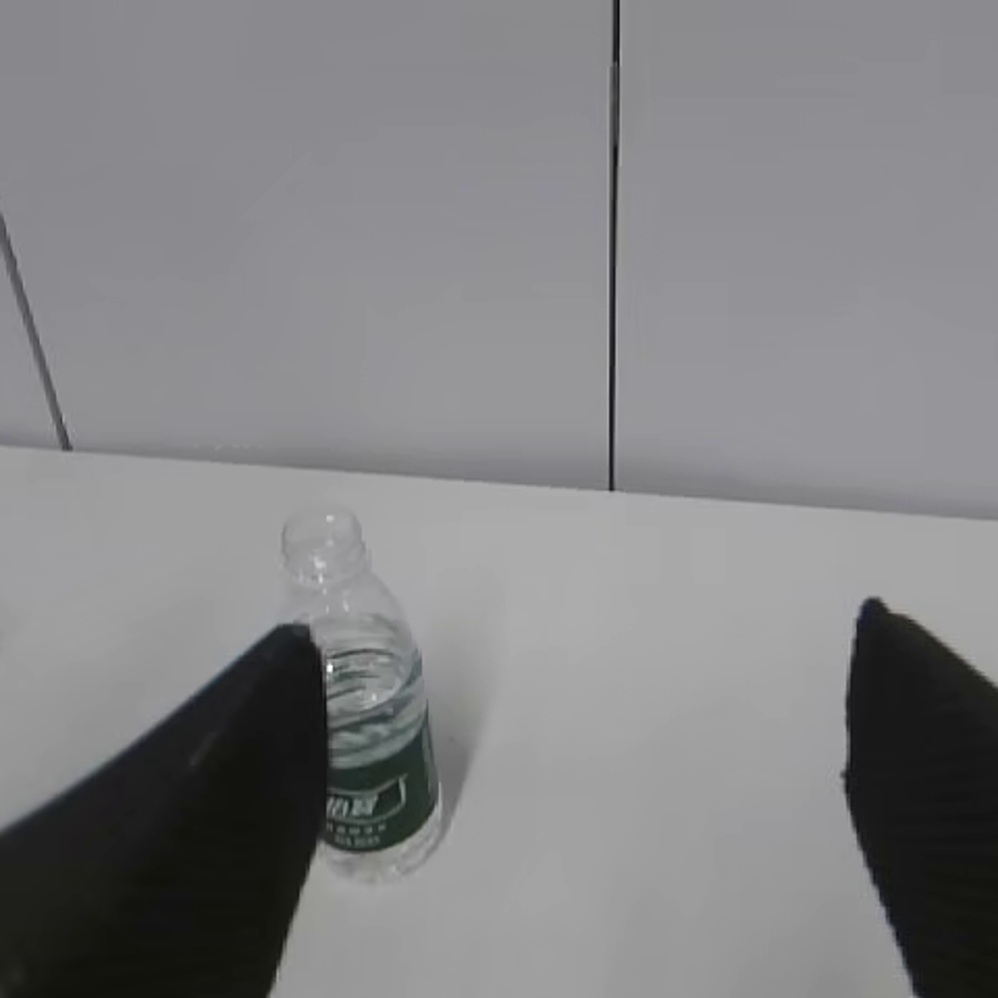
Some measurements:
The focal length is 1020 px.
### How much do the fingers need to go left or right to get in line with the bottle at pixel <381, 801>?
left by 8.2 cm

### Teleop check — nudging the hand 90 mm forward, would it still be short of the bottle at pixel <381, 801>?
yep

